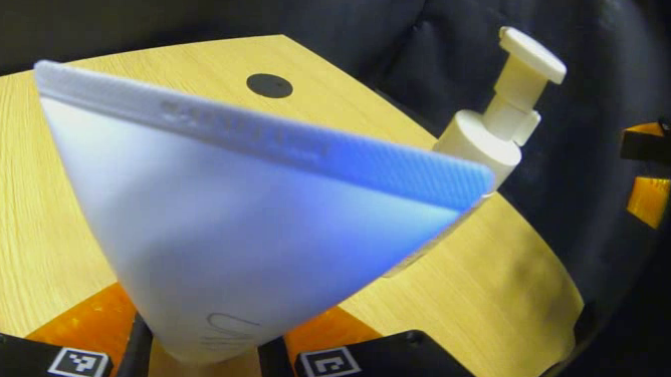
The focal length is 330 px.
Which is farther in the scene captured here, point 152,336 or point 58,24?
point 58,24

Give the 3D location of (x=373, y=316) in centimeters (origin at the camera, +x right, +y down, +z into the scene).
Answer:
(3.4, 10.0, 20.8)

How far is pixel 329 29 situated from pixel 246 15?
179mm

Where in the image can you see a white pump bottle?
(500,110)

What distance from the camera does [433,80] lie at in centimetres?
65.6

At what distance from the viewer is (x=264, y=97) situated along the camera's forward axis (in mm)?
320

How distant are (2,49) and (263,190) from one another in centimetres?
36.8

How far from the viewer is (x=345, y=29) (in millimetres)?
520

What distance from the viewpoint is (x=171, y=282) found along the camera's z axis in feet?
0.206

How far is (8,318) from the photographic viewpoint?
0.092 m

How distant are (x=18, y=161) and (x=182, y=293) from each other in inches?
8.55

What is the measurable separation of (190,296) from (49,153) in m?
0.213

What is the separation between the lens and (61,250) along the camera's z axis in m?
0.135

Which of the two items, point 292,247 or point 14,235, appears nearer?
point 292,247

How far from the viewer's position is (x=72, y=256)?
0.449ft

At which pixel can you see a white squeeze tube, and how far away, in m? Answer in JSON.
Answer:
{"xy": [234, 226], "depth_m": 0.051}

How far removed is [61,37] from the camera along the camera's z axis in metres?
0.204

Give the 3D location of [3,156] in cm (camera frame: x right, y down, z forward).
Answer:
(-24.7, -1.6, 14.3)

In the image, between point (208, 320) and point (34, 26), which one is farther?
point (34, 26)
